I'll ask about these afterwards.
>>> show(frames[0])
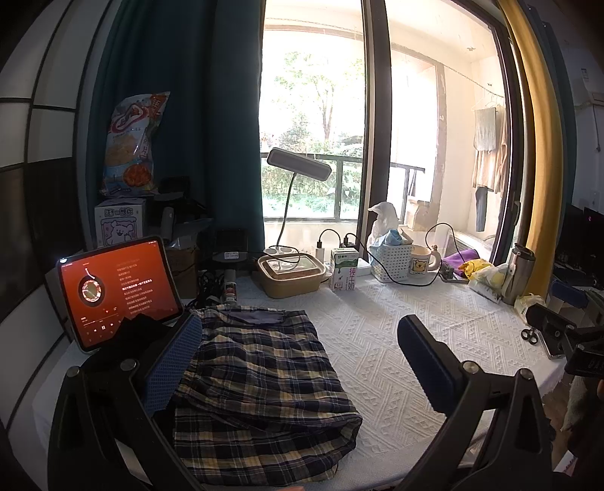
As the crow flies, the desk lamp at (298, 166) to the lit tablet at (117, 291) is 47.5 centimetres.
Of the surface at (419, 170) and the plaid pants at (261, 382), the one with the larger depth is the surface at (419, 170).
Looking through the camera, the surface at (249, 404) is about 20.2 centimetres away.
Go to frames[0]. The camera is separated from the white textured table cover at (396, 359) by 34.3 centimetres.
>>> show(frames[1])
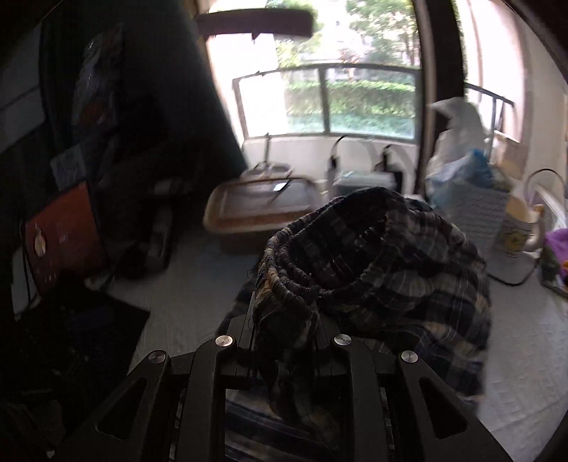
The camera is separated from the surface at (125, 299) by 24.6 centimetres.
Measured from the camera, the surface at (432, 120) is 24.8 centimetres away.
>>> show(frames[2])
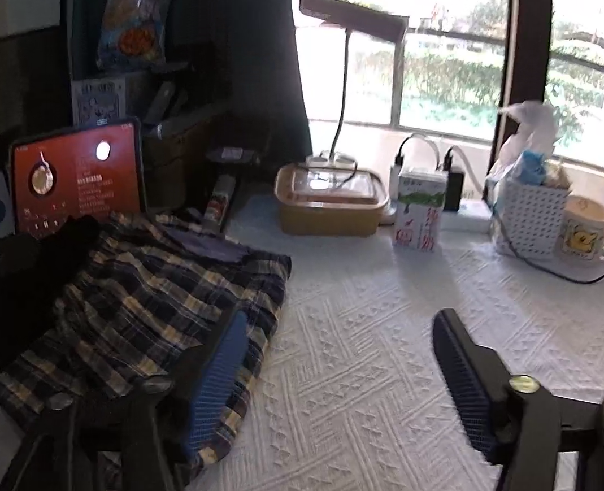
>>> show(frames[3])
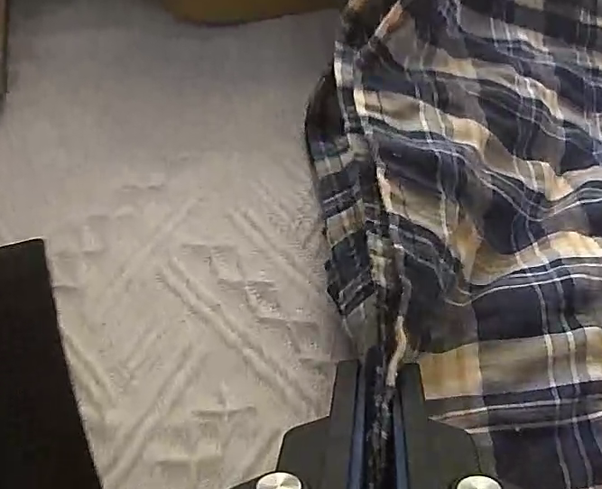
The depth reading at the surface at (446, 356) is 14.6 centimetres.
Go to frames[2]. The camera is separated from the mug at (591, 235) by 38.3 centimetres.
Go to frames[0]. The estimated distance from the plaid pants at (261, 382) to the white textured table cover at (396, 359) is 24.3 centimetres.
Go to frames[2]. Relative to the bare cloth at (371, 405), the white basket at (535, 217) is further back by 14.2 centimetres.
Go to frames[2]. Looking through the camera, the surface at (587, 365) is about 26.5 centimetres away.
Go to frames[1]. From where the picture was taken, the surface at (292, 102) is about 147.2 centimetres away.
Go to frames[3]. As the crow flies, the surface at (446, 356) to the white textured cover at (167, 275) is 8.4 centimetres.
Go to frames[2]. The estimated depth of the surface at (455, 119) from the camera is 173.0 centimetres.
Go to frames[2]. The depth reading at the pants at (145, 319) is 26.4 centimetres.
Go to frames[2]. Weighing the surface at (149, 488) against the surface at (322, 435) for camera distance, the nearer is the surface at (149, 488).
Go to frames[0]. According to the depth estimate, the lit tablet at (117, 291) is 33.7 centimetres from the camera.
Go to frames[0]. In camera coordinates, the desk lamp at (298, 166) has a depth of 51.2 centimetres.
